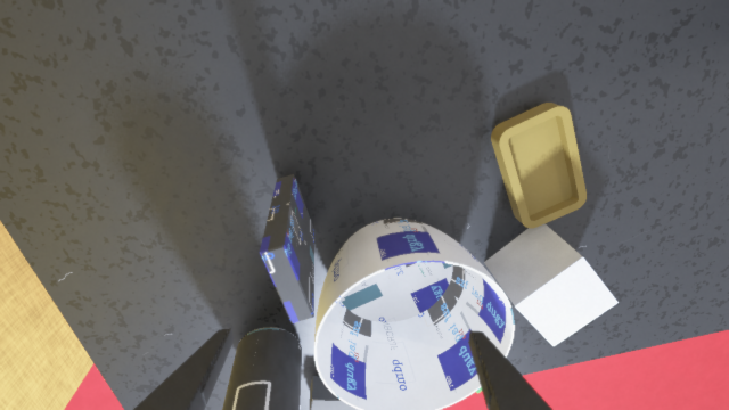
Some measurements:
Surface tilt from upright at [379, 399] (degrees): 2
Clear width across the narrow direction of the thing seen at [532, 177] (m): 0.04
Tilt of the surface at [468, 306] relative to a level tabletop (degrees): 77
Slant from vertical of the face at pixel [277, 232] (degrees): 0
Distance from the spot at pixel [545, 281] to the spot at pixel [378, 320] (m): 0.13
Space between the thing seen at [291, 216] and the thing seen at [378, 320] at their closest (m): 0.01
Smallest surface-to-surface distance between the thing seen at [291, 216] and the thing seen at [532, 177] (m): 0.14
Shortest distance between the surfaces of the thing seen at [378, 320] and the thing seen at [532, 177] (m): 0.05
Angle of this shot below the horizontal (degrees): 64
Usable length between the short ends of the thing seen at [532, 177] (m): 0.07
